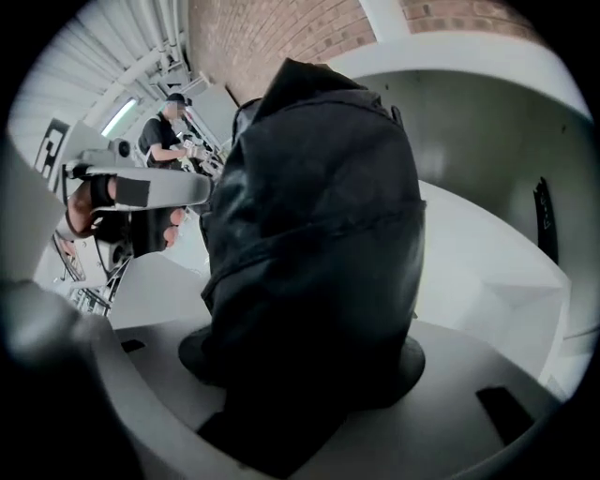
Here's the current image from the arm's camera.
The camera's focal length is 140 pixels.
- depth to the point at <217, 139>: 147 cm
